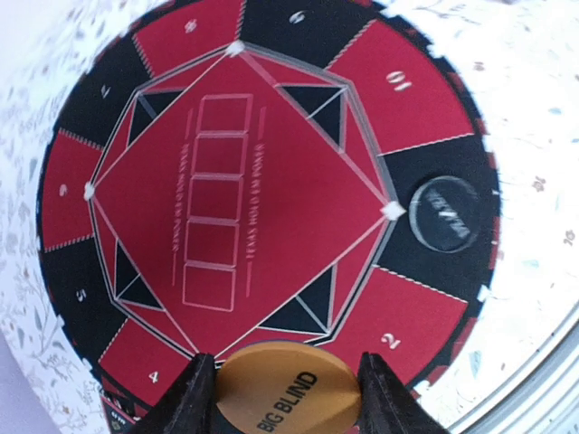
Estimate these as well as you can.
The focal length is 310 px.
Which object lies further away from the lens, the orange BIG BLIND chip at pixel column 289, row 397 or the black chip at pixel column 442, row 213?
the black chip
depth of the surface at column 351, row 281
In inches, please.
around 9.2 inches
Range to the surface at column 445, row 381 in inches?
around 8.5 inches
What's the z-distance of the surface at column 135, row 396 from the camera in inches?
around 10.0 inches
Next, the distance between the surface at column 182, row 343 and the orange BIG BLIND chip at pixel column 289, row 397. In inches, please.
around 7.8 inches
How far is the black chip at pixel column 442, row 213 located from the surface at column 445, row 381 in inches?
around 5.8 inches
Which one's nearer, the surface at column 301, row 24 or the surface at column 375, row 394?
the surface at column 375, row 394
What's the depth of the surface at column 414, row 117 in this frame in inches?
around 9.2 inches
